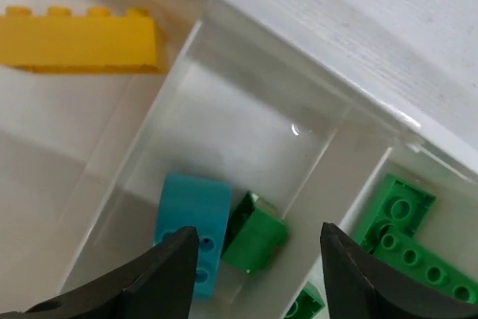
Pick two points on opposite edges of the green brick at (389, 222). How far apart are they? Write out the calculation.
Actual span ~ 4.3 cm
Edge pixels: (375, 249), (411, 185)
Span in the image = sqrt((411 - 375)**2 + (249 - 185)**2) = 73 px
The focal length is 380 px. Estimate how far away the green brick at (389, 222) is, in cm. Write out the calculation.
Depth = focal length * actual span / span in the image = 380 * 4.3 / 73 = 22.4 cm
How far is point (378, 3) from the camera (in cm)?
20.5
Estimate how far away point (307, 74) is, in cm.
12.2
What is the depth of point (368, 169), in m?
0.157
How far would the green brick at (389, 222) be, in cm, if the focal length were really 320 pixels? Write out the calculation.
Depth = focal length * actual span / span in the image = 320 * 4.3 / 73 = 18.8 cm
